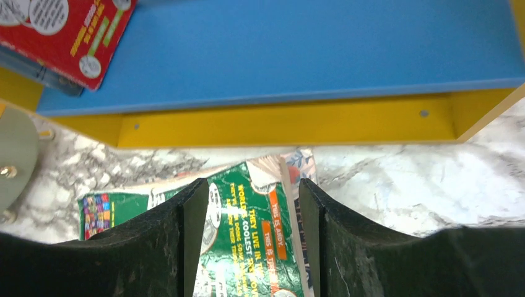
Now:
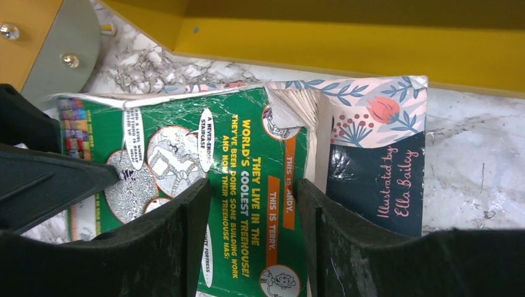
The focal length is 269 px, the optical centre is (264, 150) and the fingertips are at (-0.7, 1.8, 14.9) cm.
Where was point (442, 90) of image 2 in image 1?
[336, 146]
